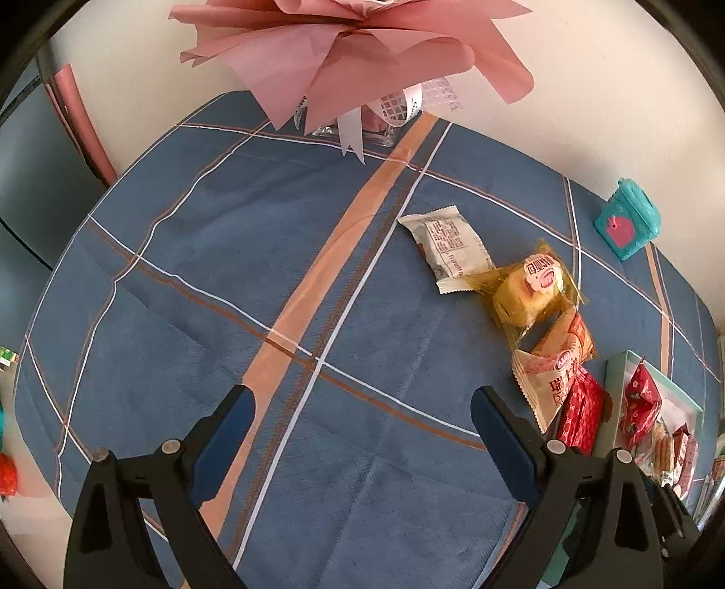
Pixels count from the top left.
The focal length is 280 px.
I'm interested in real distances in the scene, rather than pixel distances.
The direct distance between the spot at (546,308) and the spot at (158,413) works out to 31.1 cm.
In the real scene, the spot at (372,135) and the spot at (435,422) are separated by 31.0 cm, point to point.
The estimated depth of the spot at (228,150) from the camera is 28.4 cm.
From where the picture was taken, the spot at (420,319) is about 20.5 cm away.
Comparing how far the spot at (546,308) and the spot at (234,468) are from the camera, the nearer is the spot at (234,468).
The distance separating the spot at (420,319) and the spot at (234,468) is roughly 17.3 cm.
